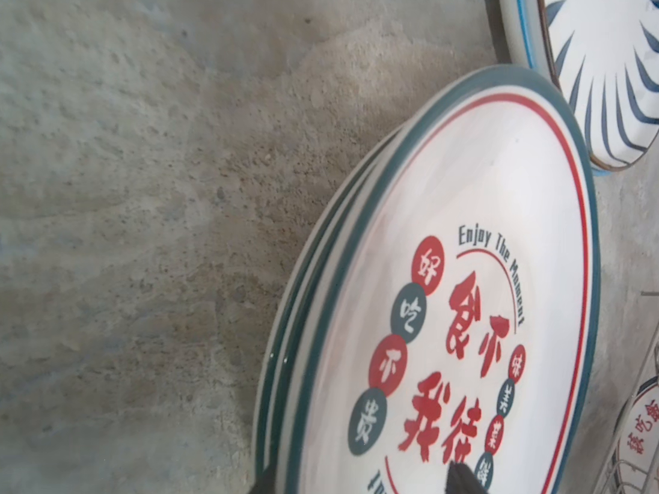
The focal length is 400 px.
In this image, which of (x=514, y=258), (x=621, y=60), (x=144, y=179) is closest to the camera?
(x=144, y=179)

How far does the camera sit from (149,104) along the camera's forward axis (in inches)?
4.07

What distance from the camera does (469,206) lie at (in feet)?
0.471

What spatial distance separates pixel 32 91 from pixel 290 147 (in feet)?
0.199

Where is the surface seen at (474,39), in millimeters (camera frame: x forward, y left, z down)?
(170, -63, -84)

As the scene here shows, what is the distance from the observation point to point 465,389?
0.163 m

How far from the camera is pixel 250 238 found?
122mm

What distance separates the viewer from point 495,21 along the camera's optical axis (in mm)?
176

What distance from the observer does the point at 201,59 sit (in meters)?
0.109

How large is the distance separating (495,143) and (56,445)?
0.490ft

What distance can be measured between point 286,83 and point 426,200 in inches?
2.14

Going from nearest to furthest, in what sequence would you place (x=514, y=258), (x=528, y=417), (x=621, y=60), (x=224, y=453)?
(x=224, y=453), (x=514, y=258), (x=528, y=417), (x=621, y=60)

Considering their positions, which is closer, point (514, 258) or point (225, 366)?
point (225, 366)

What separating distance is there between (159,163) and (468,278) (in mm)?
113

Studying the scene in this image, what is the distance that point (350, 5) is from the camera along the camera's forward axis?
0.132 meters

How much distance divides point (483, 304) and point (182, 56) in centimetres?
13.4

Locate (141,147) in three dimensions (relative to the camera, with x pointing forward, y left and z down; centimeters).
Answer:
(10.3, 4.5, -2.2)

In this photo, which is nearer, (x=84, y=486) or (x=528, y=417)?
(x=84, y=486)

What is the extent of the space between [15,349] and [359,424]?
87mm

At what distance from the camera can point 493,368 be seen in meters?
0.172

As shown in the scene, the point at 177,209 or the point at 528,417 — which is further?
the point at 528,417

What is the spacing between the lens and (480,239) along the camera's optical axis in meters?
0.153

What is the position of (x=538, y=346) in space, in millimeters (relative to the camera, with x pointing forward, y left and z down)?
(190, -104, 47)
